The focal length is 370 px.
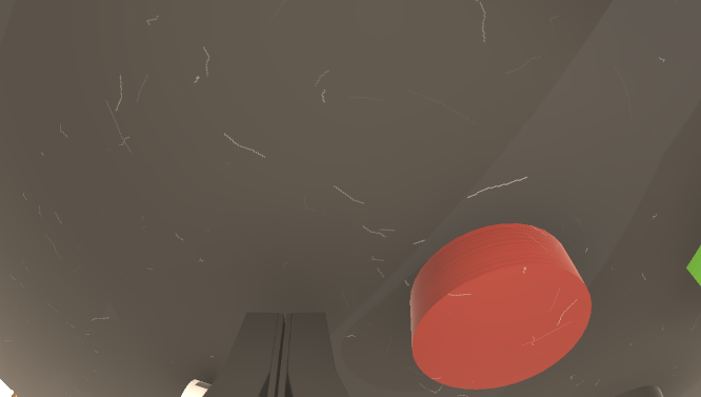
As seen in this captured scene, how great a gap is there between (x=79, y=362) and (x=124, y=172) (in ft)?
0.547

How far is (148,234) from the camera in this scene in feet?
0.356

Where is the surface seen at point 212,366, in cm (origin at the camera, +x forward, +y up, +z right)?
(14.3, -7.5, -6.0)

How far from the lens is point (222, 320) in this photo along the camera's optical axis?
0.410 feet

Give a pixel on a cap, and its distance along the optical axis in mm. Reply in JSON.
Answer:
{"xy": [497, 308], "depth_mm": 86}

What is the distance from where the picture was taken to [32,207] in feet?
0.363

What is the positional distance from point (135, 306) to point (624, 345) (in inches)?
8.22

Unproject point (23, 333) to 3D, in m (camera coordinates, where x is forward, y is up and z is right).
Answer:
(0.170, -0.098, -0.225)

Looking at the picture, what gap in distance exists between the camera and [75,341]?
15.6 centimetres

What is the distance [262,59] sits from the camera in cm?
8.0

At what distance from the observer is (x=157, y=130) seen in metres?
0.090

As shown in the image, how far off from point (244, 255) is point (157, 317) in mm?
60

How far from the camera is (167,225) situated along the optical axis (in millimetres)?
106

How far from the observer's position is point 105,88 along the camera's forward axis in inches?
3.34
